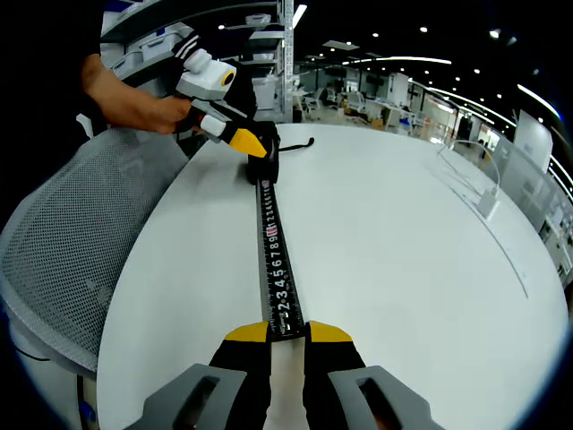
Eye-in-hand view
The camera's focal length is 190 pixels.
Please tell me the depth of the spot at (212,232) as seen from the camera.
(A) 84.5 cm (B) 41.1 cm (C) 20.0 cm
C
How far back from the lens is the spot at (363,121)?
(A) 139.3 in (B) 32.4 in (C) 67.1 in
A
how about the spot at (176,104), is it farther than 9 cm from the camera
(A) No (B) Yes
B
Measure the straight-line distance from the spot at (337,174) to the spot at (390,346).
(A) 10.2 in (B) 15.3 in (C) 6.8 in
A
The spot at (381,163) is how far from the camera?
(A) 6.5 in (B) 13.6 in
B
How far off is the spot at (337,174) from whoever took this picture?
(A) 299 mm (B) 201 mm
A
